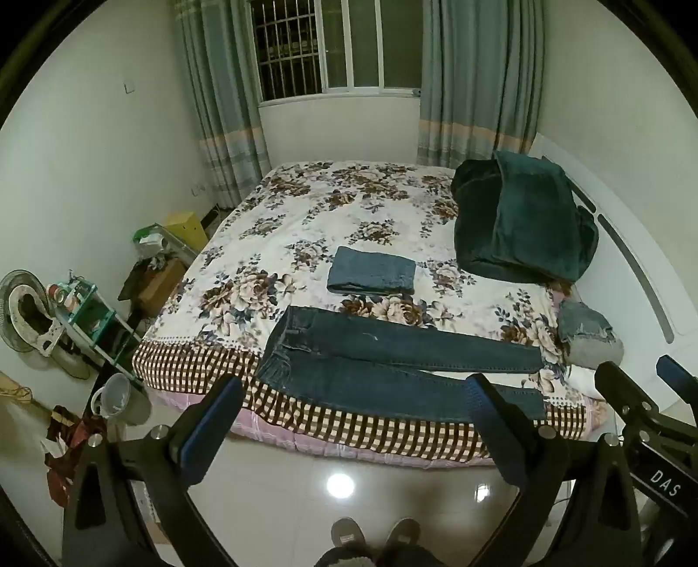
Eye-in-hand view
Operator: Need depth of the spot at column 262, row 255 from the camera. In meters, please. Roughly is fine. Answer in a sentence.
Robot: Seen from the camera, the spot at column 262, row 255 lies at a depth of 1.0 m.
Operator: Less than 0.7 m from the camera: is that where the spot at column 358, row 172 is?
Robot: No
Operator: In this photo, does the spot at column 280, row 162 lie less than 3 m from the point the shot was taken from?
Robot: Yes
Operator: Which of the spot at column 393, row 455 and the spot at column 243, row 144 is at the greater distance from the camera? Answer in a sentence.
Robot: Of the spot at column 393, row 455 and the spot at column 243, row 144, the more remote from the camera is the spot at column 243, row 144.
